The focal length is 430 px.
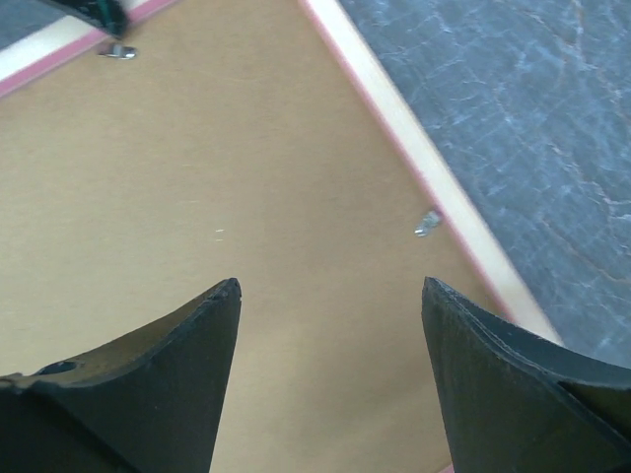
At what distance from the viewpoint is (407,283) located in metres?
0.236

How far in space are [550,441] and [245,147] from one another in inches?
8.46

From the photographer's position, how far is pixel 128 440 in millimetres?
70

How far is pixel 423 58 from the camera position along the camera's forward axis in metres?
0.258

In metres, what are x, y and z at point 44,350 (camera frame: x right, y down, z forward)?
(-0.145, 0.061, 0.233)

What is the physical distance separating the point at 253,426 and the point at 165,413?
157 mm

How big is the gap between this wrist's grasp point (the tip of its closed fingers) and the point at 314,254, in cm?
8.8

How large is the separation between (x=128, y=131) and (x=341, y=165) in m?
0.124

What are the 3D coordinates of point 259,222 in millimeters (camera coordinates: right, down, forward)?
(-31, -8, 239)

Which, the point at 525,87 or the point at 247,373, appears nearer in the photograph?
the point at 247,373

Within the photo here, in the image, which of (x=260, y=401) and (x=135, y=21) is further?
(x=135, y=21)

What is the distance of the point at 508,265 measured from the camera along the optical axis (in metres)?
0.242

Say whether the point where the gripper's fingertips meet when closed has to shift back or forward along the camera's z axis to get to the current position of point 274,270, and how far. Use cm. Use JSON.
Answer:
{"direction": "forward", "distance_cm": 8.6}

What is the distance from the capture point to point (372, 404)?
227mm

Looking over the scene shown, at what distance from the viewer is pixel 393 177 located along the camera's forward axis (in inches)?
9.60

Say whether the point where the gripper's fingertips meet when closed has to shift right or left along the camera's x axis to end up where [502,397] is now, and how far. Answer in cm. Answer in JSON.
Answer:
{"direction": "right", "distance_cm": 2.9}

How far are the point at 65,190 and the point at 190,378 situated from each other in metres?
0.193

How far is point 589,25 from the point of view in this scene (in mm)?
259

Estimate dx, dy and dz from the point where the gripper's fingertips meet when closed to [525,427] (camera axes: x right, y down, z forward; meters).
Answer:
(0.029, 0.013, -0.082)

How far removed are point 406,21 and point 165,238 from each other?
7.67 inches

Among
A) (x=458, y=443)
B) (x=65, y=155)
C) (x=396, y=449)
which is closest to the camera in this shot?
(x=458, y=443)

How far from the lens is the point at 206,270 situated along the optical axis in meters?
0.236

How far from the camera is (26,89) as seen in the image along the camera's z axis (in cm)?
25.5

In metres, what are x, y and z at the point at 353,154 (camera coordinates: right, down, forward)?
(0.022, -0.048, 0.246)

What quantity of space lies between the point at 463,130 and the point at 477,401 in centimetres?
19.9

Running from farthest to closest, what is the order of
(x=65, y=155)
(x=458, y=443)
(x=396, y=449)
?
(x=65, y=155), (x=396, y=449), (x=458, y=443)

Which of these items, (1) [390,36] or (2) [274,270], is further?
(1) [390,36]
